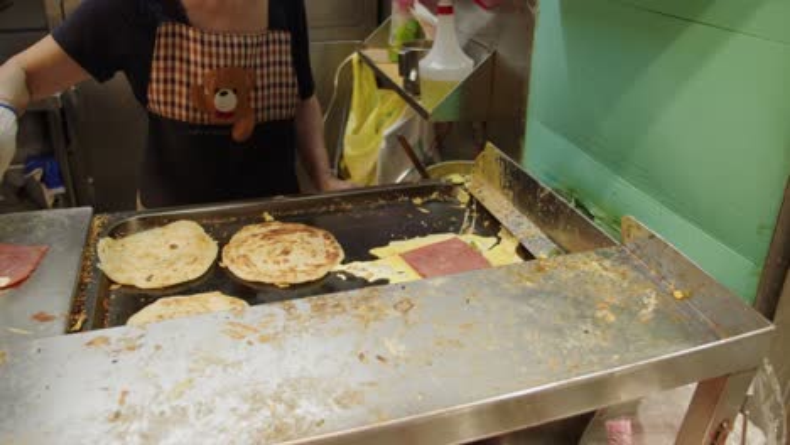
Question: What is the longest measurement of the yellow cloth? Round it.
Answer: 1 foot or so.

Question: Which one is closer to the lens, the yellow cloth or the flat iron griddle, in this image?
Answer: The flat iron griddle, by the look of it.

